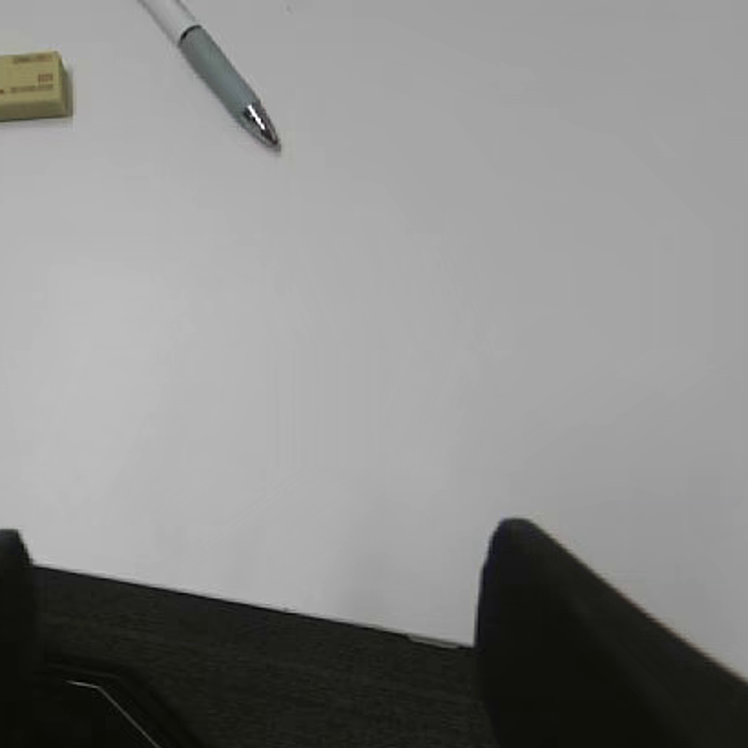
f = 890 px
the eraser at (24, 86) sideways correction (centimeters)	8.1 left
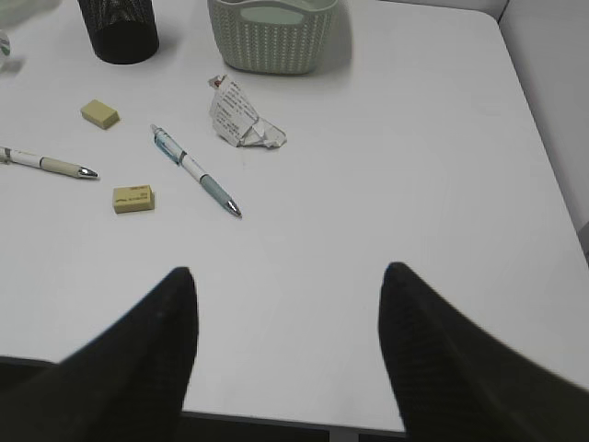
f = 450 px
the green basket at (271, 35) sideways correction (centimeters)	1.3 left
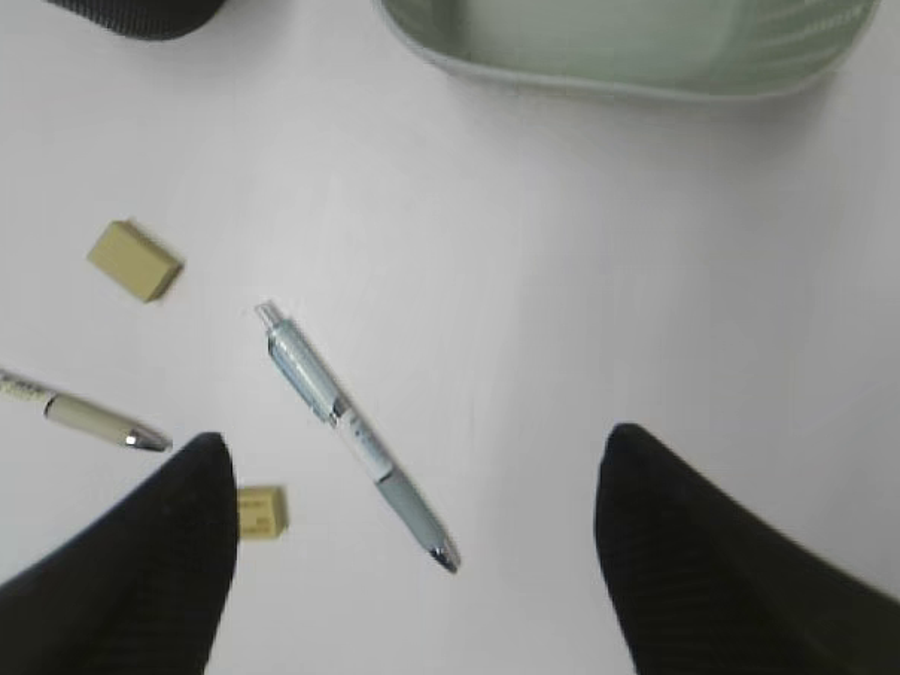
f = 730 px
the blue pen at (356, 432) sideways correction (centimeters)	2.4 left
